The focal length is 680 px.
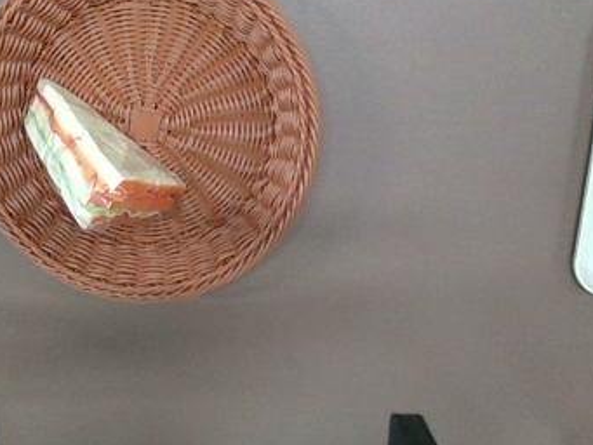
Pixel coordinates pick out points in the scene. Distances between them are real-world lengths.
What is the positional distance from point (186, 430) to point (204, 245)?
199 millimetres

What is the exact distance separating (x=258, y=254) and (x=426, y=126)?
0.19m

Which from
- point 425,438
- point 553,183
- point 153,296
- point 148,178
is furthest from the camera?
point 553,183

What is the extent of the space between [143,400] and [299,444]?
6.31 inches

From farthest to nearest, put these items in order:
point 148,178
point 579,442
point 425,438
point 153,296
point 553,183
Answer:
1. point 579,442
2. point 553,183
3. point 153,296
4. point 148,178
5. point 425,438

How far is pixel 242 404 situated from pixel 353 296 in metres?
0.15

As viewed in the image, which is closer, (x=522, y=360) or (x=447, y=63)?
(x=447, y=63)

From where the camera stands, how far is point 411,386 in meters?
0.67

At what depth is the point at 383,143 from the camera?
1.995 ft

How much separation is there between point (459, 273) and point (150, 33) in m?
0.35

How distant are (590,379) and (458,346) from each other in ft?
0.44

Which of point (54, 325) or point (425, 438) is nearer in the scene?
point (425, 438)

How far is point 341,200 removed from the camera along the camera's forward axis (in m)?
0.62

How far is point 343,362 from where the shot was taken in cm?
65.6

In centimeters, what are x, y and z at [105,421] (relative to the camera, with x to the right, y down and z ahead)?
(-18.8, 19.6, 65.4)

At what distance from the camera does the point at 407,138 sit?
1.996ft

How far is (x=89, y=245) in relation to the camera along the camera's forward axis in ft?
1.93

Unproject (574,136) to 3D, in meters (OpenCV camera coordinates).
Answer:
(0.247, -0.077, 0.618)

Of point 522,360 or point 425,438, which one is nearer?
point 425,438

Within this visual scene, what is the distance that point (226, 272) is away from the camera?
0.57 meters

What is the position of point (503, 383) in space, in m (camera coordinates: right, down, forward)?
(0.199, 0.156, 0.671)

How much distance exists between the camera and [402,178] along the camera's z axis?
0.62 metres

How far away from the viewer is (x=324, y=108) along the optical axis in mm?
597
